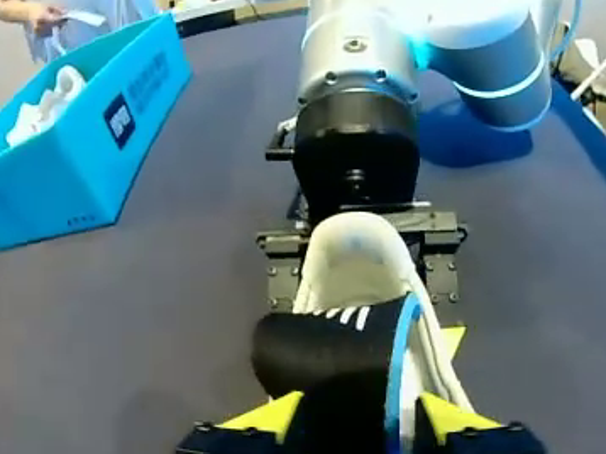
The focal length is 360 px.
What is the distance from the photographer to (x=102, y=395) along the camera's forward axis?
24.3 centimetres

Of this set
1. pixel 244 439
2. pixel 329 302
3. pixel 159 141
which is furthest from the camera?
pixel 159 141

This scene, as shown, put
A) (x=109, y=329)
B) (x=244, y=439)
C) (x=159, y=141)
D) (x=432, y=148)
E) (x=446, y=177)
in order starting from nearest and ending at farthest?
(x=244, y=439) < (x=109, y=329) < (x=446, y=177) < (x=432, y=148) < (x=159, y=141)

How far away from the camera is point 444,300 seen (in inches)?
7.63

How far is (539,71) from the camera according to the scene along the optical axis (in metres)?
0.25

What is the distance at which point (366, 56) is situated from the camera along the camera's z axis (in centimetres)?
23.2

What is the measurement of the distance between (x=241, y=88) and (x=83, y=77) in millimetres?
364

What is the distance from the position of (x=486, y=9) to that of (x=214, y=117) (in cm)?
37.8

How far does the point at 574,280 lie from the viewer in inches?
9.36

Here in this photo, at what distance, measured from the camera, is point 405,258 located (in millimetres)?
157

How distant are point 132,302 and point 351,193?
0.750 feet

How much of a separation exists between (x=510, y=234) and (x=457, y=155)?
0.382ft

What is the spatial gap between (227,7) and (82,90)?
1.39 meters

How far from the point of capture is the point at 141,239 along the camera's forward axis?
349 mm

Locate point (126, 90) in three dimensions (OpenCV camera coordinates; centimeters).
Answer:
(-23.3, -17.6, 39.9)

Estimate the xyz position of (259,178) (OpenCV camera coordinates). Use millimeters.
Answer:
(-46, -51, 377)

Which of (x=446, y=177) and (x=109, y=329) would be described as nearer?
(x=109, y=329)

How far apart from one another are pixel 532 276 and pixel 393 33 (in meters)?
0.23

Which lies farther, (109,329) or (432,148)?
(432,148)

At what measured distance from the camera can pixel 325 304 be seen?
17.3 cm

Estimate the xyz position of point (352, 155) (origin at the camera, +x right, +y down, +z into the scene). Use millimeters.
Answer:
(24, -35, 172)

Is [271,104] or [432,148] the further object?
[271,104]

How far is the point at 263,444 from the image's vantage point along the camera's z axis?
0.08m
